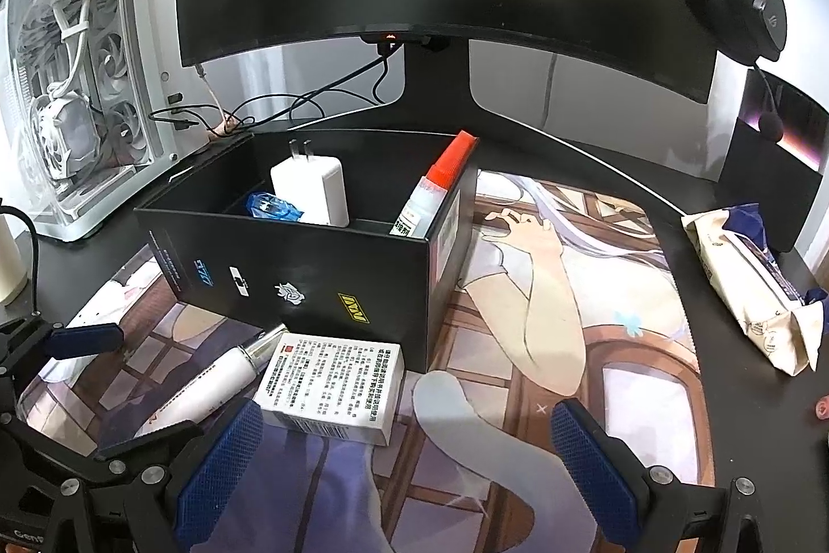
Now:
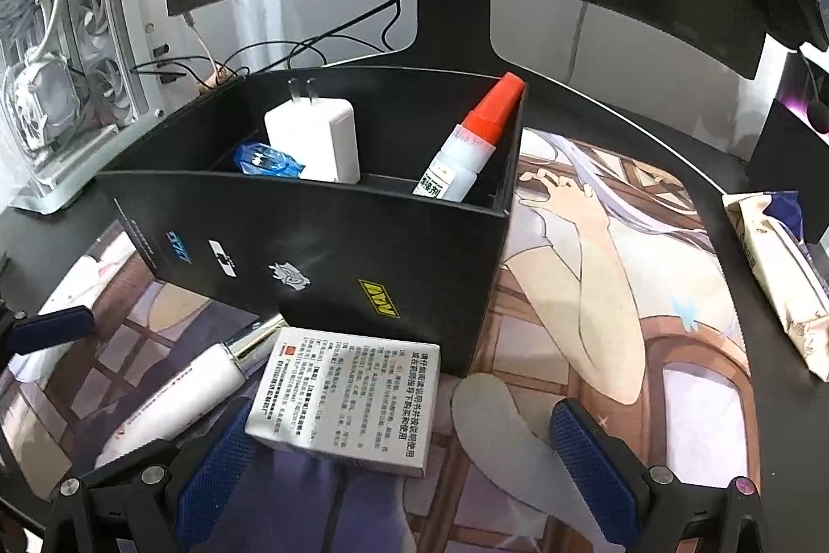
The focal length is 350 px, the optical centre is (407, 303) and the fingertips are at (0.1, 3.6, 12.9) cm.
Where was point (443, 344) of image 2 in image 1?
[403, 344]
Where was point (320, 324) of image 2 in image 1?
[312, 330]
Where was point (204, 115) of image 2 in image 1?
[220, 167]
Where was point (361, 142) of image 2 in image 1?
[348, 192]
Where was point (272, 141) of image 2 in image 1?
[277, 191]
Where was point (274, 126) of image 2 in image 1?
[278, 178]
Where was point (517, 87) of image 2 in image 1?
[469, 143]
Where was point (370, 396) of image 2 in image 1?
[345, 379]
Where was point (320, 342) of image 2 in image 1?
[311, 343]
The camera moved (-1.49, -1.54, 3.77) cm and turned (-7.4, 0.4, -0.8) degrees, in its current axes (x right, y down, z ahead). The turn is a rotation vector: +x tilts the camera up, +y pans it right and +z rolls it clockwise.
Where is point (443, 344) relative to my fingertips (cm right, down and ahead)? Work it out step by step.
In image 1: (403, 344)
Lens distortion: small
Corrected for the turn = (403, 344) rotated by (7.4, -0.4, 0.8) degrees = (400, 299)
Shift in y = 299 - 344 = -45 px
Pixels from centre = 299 - 303 = -4 px
Depth = (focal length × move down - pixels from centre × move ahead) / shift = (350 × (-1.54) - (-4) × 3.77) / (-45) = (-539 - (-15.08)) / (-45) = -523.92 / (-45) = 11.6 cm
Right of the camera = (x - centre x) × depth / focal length = (443 - 407) × 11.6 / 350 = 1.2 cm
Down from the camera = (y - centre y) × depth / focal length = (344 - 303) × 11.6 / 350 = 1.4 cm
Offset = (right, down, depth) - fingertips = (1.2, 1.4, 11.6) - (0.1, 3.6, 12.9) = (1.1, -2.2, -1.3) cm
Is that point where the fingertips would close? no
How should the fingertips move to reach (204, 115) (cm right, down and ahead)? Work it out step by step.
In image 1: (220, 167)
Lens distortion: too large to triangulate
Estimated depth ≈ 15.5 cm
Right of the camera ≈ -11.7 cm
Down from the camera ≈ -10.8 cm
Offset = (right, down, depth) - fingertips = (-11.7, -10.8, 15.5) - (0.1, 3.6, 12.9) = (-11.8, -14.4, 2.6) cm
Is that point where the fingertips would close? no
